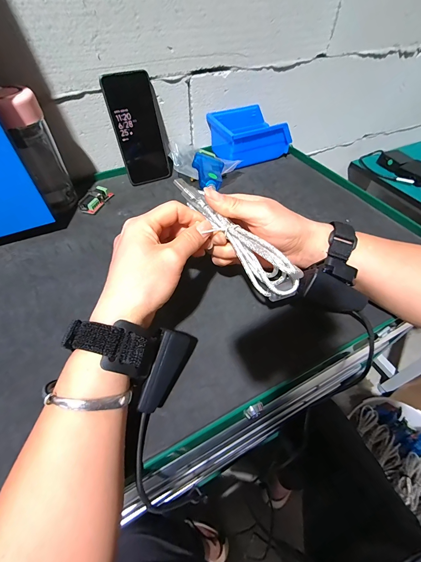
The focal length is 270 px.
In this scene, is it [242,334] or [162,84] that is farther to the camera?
[162,84]

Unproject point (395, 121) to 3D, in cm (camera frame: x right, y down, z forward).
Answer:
(54.9, -47.4, 78.9)

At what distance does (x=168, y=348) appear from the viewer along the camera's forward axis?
229 millimetres

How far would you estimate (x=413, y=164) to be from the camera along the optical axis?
0.731 metres

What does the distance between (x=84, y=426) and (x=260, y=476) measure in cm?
97.4

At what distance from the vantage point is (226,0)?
41.6 centimetres

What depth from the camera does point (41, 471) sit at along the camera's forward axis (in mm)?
159

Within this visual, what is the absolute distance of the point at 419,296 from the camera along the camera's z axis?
26.5 centimetres

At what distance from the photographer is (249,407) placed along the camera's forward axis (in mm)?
262

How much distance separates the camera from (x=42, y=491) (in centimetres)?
15.6

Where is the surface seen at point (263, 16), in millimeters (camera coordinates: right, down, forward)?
(91, -452, 455)

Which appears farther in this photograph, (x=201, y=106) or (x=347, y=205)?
(x=201, y=106)

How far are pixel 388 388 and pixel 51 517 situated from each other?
49.70 inches

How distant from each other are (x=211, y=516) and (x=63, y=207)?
1.016 meters

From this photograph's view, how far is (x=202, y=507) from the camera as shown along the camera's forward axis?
87.1 centimetres

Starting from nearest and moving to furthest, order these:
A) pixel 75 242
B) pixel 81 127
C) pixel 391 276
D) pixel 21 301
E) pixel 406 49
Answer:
pixel 391 276 < pixel 21 301 < pixel 75 242 < pixel 81 127 < pixel 406 49

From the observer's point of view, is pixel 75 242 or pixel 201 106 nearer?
pixel 75 242

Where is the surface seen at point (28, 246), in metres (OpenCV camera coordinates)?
(-0.265, -0.050, 0.386)

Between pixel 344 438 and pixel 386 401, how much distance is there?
12.50 inches

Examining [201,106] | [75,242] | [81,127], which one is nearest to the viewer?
[75,242]

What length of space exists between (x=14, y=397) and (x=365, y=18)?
3.033ft

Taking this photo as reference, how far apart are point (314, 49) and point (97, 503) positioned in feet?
2.439

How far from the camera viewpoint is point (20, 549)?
145mm
